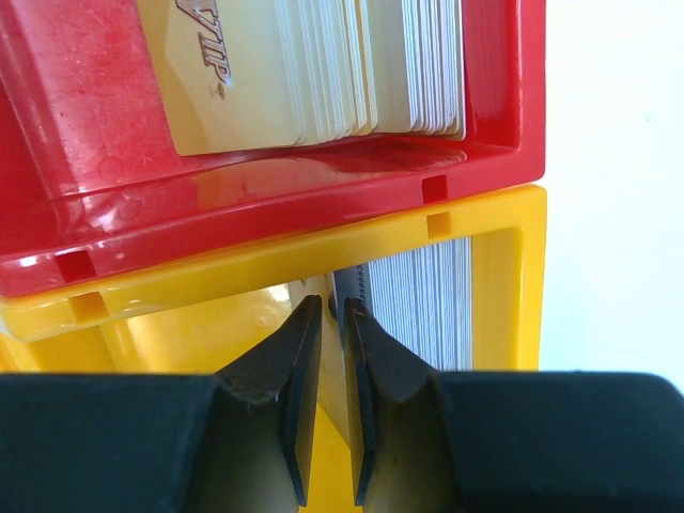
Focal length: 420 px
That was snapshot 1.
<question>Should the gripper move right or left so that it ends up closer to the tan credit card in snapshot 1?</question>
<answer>left</answer>
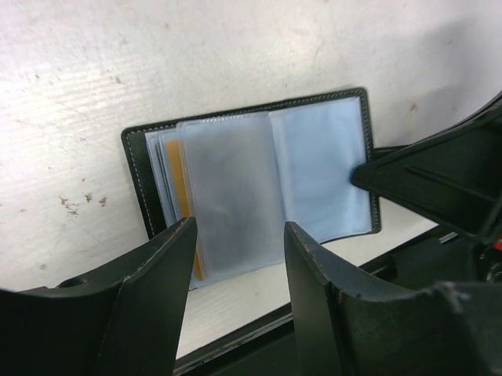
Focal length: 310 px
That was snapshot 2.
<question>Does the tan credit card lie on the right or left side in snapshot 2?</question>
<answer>left</answer>
